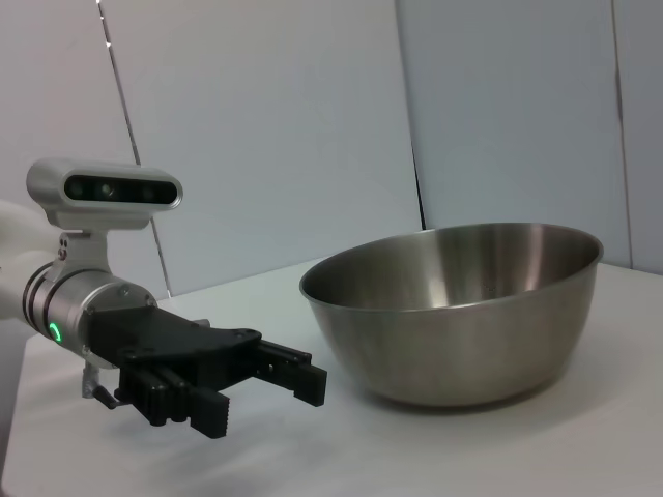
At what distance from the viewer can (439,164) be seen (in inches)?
36.17

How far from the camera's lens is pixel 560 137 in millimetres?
694

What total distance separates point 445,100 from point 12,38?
0.547m

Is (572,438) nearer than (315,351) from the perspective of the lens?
Yes

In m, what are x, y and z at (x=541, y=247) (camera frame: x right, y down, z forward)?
(0.169, -0.002, 0.524)

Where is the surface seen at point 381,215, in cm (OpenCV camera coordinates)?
(6.7, -5.3, 97.1)

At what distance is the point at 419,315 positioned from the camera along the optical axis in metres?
0.399

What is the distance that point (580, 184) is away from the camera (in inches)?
27.01

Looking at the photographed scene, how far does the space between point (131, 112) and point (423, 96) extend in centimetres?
40.3

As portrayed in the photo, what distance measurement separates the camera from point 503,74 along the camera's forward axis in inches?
29.38

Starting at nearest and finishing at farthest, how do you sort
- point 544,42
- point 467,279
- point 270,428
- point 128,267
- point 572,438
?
1. point 572,438
2. point 270,428
3. point 467,279
4. point 544,42
5. point 128,267

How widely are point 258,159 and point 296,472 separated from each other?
554 mm

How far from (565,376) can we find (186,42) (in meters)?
0.617

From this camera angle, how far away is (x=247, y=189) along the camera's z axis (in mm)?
889

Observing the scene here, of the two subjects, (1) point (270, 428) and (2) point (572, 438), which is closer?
(2) point (572, 438)

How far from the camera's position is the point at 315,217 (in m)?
0.935

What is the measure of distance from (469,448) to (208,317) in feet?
1.451

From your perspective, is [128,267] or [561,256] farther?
[128,267]

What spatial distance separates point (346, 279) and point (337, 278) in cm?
1.1

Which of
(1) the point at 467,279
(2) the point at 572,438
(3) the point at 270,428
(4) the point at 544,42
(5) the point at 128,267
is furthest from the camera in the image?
(5) the point at 128,267

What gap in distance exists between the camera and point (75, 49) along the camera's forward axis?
2.550ft

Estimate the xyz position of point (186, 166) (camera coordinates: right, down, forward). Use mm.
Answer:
(-206, -114, 853)

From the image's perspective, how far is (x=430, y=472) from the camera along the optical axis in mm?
387
